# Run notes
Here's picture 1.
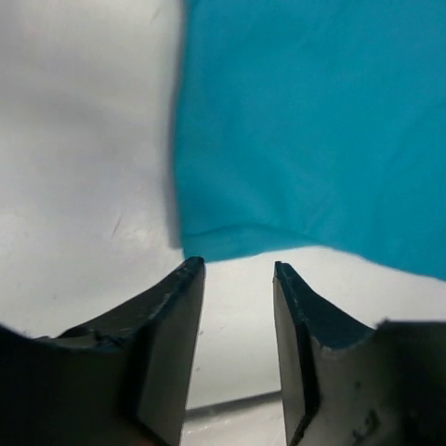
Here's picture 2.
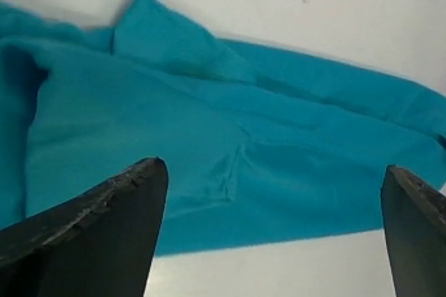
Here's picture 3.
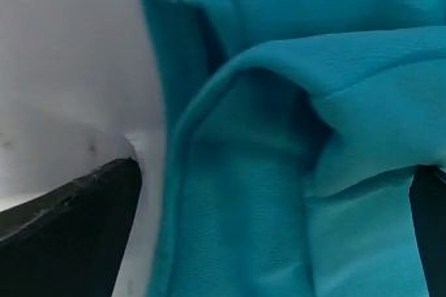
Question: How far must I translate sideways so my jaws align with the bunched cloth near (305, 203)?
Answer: right by 1.0 cm

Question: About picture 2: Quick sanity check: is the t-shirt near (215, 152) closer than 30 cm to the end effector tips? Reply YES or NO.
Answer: YES

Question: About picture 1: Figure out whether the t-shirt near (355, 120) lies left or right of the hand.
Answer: right

